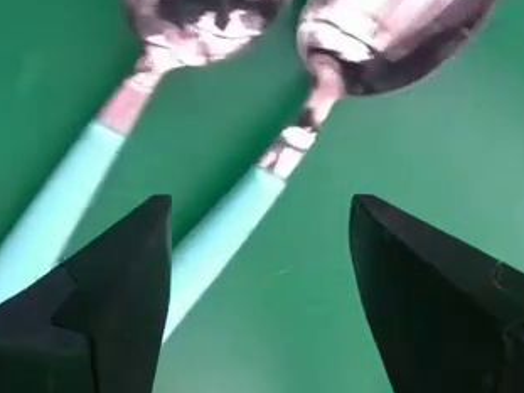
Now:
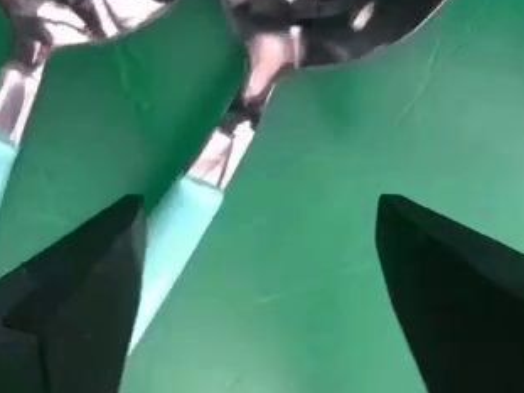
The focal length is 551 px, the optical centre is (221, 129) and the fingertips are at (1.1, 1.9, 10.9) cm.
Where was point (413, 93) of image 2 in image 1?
[425, 118]
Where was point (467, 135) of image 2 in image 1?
[459, 152]
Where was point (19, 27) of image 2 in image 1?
[144, 50]
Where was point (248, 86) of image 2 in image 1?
[310, 105]
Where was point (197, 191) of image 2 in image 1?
[267, 179]
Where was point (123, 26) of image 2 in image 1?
[222, 55]
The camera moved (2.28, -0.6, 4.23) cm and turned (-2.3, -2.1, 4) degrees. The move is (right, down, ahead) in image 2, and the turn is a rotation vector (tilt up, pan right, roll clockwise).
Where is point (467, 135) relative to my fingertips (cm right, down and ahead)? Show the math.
In image 1: (459, 152)
Lens distortion: small
Corrected for the turn = (459, 152) rotated by (2.3, 2.1, -4) degrees = (484, 112)
Disparity in y = 112 - 135 = -23 px
Pixels from centre = 112 - 129 = -17 px
Depth = (focal length · move down - pixels from centre · move ahead) / disparity = (551 · (-0.6) - (-17) · 4.23) / (-23) = (-330.6 - (-71.91)) / (-23) = -258.69 / (-23) = 11.2 cm
Right of the camera = (x - centre x) · depth / focal length = (467 - 221) · 11.2 / 551 = 5.0 cm
Down from the camera = (y - centre y) · depth / focal length = (135 - 129) · 11.2 / 551 = 0.1 cm
From the fingertips = (right, down, depth) - fingertips = (5.0, 0.1, 11.2) - (1.1, 1.9, 10.9) = (3.9, -1.8, 0.3) cm
Between the fingers? maybe
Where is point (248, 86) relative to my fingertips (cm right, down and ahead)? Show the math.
In image 1: (310, 105)
Lens distortion: small
Corrected for the turn = (310, 105) rotated by (2.3, 2.1, -4) degrees = (328, 76)
Disparity in x = 328 - 248 = 80 px
Pixels from centre = 328 - 221 = 107 px
Depth = (focal length · move right - pixels from centre · move ahead) / disparity = (551 · 2.28 - 107 · 4.23) / 80 = (1256.28 - 452.61) / 80 = 803.67 / 80 = 10.0 cm
Right of the camera = (x - centre x) · depth / focal length = (248 - 221) · 10.0 / 551 = 0.5 cm
Down from the camera = (y - centre y) · depth / focal length = (86 - 129) · 10.0 / 551 = -0.8 cm
From the fingertips = (right, down, depth) - fingertips = (0.5, -0.8, 10.0) - (1.1, 1.9, 10.9) = (-0.6, -2.7, -0.9) cm
Between the fingers? no
